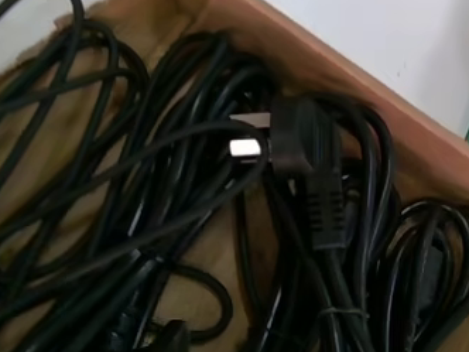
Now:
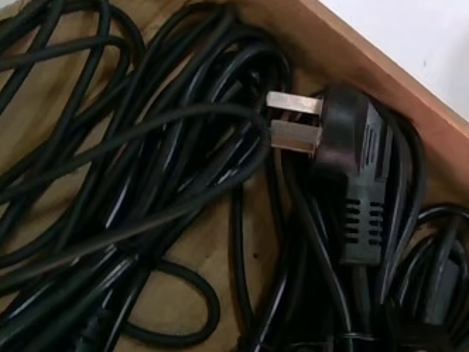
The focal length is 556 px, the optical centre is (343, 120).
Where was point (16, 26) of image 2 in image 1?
[39, 64]
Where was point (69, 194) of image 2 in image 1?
[93, 210]
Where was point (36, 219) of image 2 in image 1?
[64, 234]
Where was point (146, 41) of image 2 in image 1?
[149, 71]
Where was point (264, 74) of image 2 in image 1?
[256, 93]
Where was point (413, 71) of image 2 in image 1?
[389, 82]
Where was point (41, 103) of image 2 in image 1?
[61, 132]
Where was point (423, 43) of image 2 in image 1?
[396, 56]
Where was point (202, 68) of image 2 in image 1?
[203, 91]
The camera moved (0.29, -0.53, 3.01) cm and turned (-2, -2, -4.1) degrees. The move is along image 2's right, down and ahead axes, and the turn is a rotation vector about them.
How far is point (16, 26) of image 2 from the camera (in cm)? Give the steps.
Match in image 1: (39, 64)
Lens distortion: small
Corrected for the turn = (39, 64) rotated by (2, 2, 4.1) degrees = (68, 25)
Disparity in x = 68 - 16 = 52 px
Pixels from centre = 68 - 343 = -275 px
Depth = (focal length * move right - pixels from centre * move ahead) / disparity = (556 * 0.29 - (-275) * 3.01) / 52 = (161.24 - (-827.75)) / 52 = 988.99 / 52 = 19.0 cm
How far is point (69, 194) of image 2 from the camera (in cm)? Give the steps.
Match in image 1: (93, 210)
Lens distortion: small
Corrected for the turn = (93, 210) rotated by (2, 2, 4.1) degrees = (112, 172)
Disparity in x = 112 - 69 = 43 px
Pixels from centre = 112 - 343 = -231 px
Depth = (focal length * move right - pixels from centre * move ahead) / disparity = (556 * 0.29 - (-231) * 3.01) / 43 = (161.24 - (-695.31)) / 43 = 856.55 / 43 = 19.9 cm
